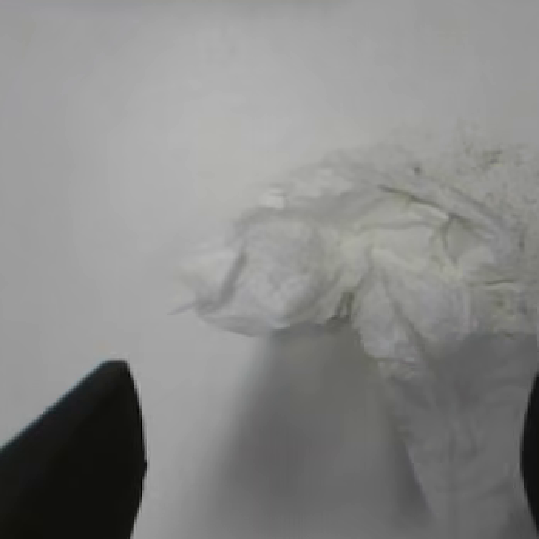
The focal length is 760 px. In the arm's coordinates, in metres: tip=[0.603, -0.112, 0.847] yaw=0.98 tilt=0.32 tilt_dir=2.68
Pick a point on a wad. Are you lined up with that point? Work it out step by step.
Wad: at (386, 261)
Going straight down, the gripper lands at: (341, 332)
Error right in the image ≈ 0.010 m
Error up in the image ≈ 0.020 m
Image right, in the arm's axes = (cos(yaw), sin(yaw)) = (cos(0.98), sin(0.98)) = (0.557, 0.830)
Image up, in the arm's axes = (-sin(yaw), cos(yaw)) = (-0.830, 0.557)
Move = error right * image right + error up * image up = 0.010 * (0.557, 0.830) + 0.020 * (-0.830, 0.557) = (-0.011, 0.019) m
New position = tip + move = (0.603, -0.112) + (-0.011, 0.019) = (0.592, -0.093) m
Length of the move = sqrt((-0.011)^2 + 0.019^2) = 0.022 m
Lined up (within 0.02 m)? 0.022 >= 0.02, so no
